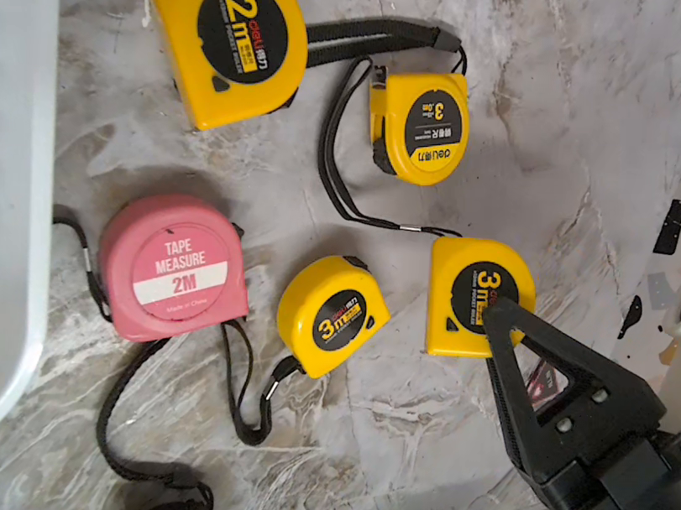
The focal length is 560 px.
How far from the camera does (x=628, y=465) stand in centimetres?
22.8

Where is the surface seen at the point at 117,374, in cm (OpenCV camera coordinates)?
(-10.3, 5.4, 27.7)

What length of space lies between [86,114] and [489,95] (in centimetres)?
22.3

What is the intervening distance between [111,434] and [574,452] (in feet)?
0.72

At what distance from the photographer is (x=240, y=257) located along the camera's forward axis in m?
0.27

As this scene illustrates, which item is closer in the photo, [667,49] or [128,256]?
[128,256]

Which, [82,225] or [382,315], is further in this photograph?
[382,315]

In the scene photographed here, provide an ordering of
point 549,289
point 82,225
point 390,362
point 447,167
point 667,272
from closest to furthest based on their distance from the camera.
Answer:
point 82,225
point 447,167
point 390,362
point 549,289
point 667,272

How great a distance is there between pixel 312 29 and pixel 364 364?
192 millimetres

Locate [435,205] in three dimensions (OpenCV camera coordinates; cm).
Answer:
(6.0, -2.8, 34.9)

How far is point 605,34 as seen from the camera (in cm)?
38.0

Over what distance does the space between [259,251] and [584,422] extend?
17.6 cm

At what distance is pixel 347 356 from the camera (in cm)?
32.0

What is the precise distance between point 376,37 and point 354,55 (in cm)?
1.5

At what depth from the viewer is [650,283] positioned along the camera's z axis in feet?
1.93

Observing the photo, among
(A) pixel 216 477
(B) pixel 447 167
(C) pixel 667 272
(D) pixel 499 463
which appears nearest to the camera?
(B) pixel 447 167

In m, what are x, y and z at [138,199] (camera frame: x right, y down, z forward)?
(-0.086, -0.022, 0.255)

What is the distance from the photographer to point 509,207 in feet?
1.27

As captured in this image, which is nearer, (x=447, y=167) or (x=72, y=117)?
(x=72, y=117)

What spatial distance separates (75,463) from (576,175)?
1.198 feet

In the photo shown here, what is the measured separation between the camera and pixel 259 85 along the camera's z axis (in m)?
0.23

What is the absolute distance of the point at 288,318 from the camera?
296 mm

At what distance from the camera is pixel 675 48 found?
430mm
